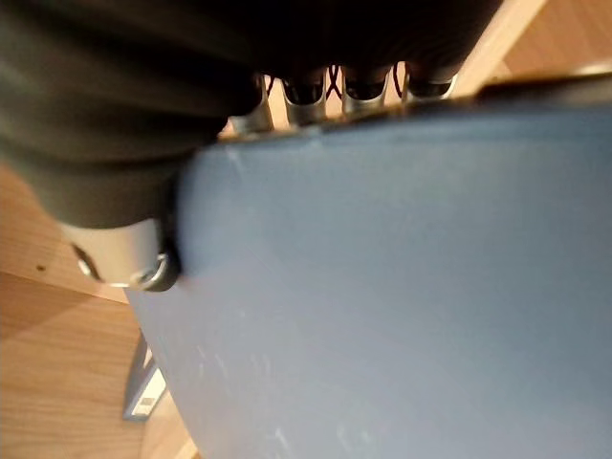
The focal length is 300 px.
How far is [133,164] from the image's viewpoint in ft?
0.23

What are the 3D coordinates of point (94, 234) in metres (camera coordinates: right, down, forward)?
(-0.051, -0.002, 0.079)

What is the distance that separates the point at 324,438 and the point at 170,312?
70 millimetres

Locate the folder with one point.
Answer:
[401, 296]

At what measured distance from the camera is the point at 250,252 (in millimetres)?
78

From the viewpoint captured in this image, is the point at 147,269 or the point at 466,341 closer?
the point at 466,341

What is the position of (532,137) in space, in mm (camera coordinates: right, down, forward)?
(31, -14, 39)

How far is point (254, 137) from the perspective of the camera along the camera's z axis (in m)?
0.07

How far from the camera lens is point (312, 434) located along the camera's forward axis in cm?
8.9

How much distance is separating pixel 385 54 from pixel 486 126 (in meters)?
0.03

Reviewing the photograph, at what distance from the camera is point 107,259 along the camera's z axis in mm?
86

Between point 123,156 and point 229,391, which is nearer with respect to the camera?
point 123,156

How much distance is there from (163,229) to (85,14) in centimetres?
5.7

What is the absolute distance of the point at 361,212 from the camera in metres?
0.06

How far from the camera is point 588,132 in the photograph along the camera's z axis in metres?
0.04

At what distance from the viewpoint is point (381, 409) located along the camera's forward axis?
69 mm

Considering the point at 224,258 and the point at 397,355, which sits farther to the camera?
the point at 224,258

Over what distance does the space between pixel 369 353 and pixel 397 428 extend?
0.063ft
